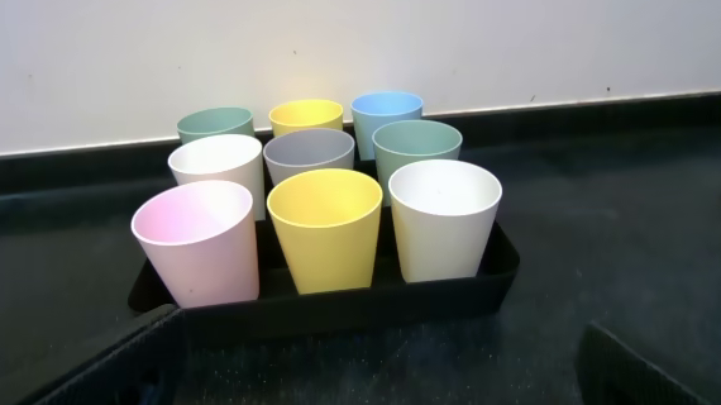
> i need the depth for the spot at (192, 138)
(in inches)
Approx. 14.8 inches.
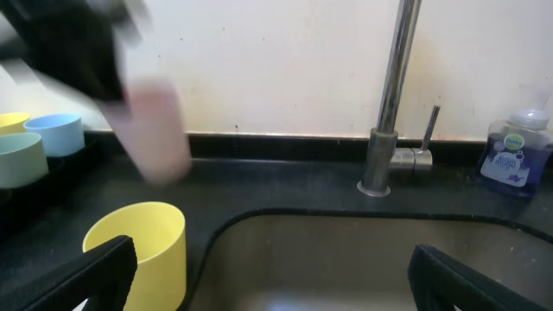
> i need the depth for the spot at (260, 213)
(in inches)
Approx. 14.9 inches.
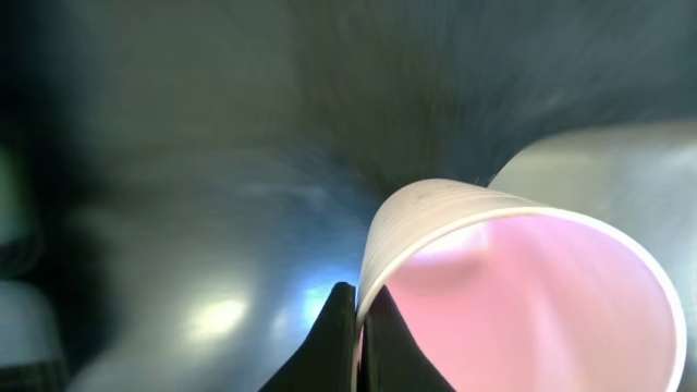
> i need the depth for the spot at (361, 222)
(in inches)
Approx. 9.7 inches.
